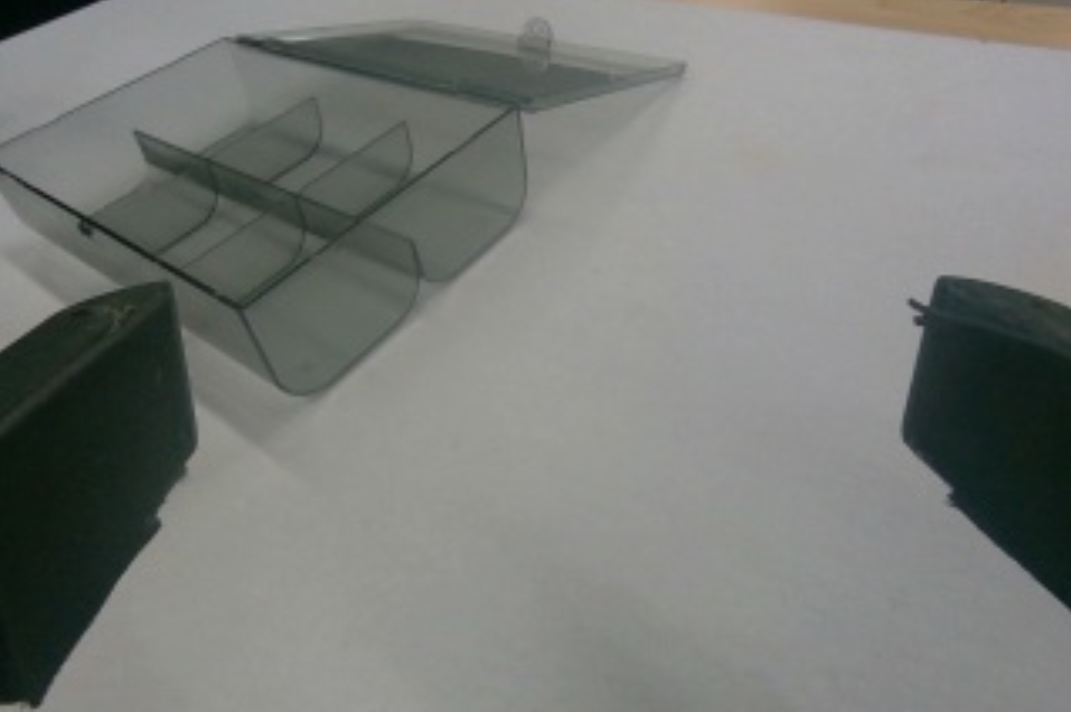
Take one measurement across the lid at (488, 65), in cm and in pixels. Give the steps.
Physical size ~ 16.6 cm
Edge pixels: (327, 65), (683, 65)
Size in pixels = 683 - 327 = 356 px
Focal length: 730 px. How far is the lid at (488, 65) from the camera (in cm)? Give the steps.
Depth = focal length * physical size / size in pixels = 730 * 16.6 / 356 = 34.0 cm
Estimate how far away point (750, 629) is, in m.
0.155
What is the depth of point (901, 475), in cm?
17.6
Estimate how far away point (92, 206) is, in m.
0.325
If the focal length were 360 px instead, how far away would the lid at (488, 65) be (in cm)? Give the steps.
Depth = focal length * physical size / size in pixels = 360 * 16.6 / 356 = 16.8 cm
